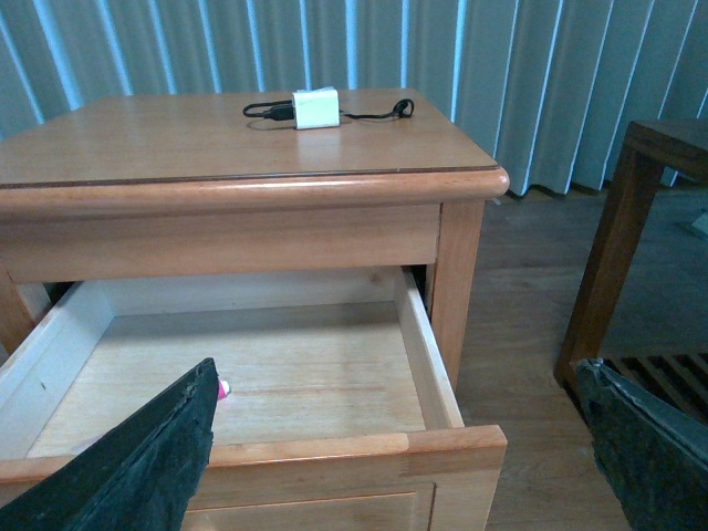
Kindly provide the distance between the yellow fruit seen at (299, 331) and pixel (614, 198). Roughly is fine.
This image doesn't seem to have a yellow fruit in it.
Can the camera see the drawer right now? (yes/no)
Yes.
